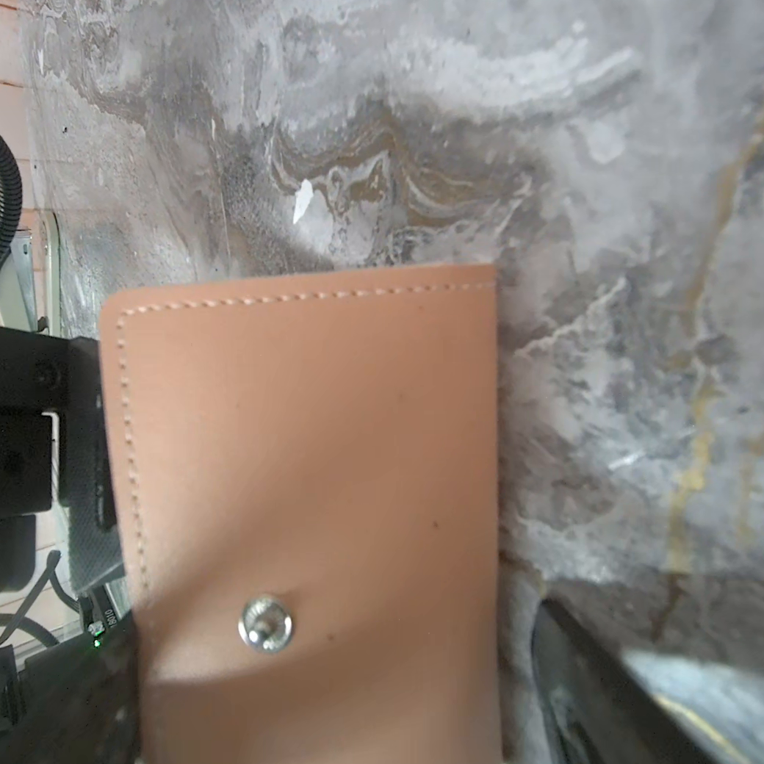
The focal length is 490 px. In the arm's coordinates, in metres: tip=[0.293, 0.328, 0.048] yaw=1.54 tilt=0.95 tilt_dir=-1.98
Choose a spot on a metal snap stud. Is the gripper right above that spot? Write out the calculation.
Metal snap stud: pixel (267, 623)
Where the gripper would land: (337, 631)
Error right in the picture ~ 0.003 m
Error up in the picture ~ 0.010 m
Picture right, in the arm's axes = (cos(yaw), sin(yaw)) = (cos(1.54), sin(1.54)) = (0.031, 1.000)
Picture up, in the arm's axes = (-sin(yaw), cos(yaw)) = (-1.000, 0.031)
Move = error right * picture right + error up * picture up = 0.003 * (0.031, 1.000) + 0.010 * (-1.000, 0.031) = (-0.010, 0.003) m
Goal = tip + move = (0.293, 0.328) + (-0.010, 0.003) = (0.283, 0.331) m
Distance to move = sqrt((-0.010)**2 + 0.003**2) = 0.010 m
Lined up (within 0.02 m)? 0.010 < 0.02, so yes
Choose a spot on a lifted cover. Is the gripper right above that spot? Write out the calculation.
Lifted cover: pixel (305, 452)
Where the gripper would land: (337, 631)
Error right in the picture ~ 0.004 m
Error up in the picture ~ 0.036 m
Picture right, in the arm's axes = (cos(yaw), sin(yaw)) = (cos(1.54), sin(1.54)) = (0.031, 1.000)
Picture up, in the arm's axes = (-sin(yaw), cos(yaw)) = (-1.000, 0.031)
Move = error right * picture right + error up * picture up = 0.004 * (0.031, 1.000) + 0.036 * (-1.000, 0.031) = (-0.036, 0.005) m
Goal = tip + move = (0.293, 0.328) + (-0.036, 0.005) = (0.257, 0.333) m
Distance to move = sqrt((-0.036)**2 + 0.005**2) = 0.036 m
Lined up (within 0.02 m)? 0.036 >= 0.02, so no
